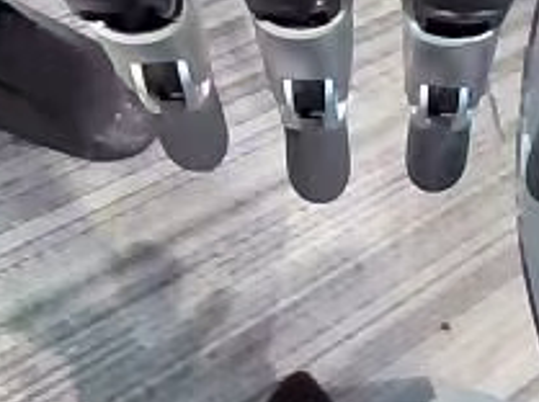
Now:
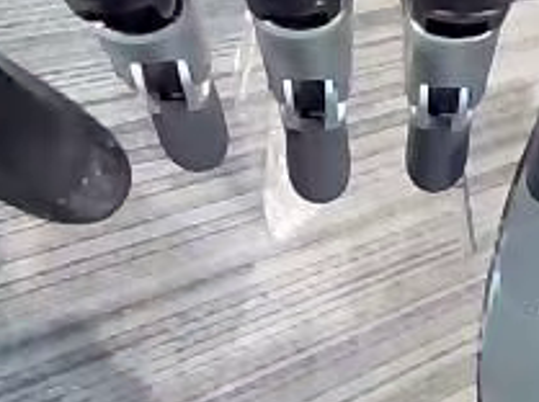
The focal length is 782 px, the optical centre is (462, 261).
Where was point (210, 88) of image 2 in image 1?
on the gripper
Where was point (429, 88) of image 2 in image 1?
on the gripper
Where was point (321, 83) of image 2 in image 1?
on the gripper
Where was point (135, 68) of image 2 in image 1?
on the gripper
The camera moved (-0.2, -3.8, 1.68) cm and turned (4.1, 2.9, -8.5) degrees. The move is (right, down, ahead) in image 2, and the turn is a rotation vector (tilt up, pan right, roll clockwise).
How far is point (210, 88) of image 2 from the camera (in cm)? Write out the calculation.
In image 1: it moves with the camera, so can't triangulate
Depth ~ 15.4 cm
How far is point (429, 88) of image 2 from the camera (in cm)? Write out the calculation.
In image 1: it moves with the camera, so can't triangulate
Depth ~ 15.3 cm
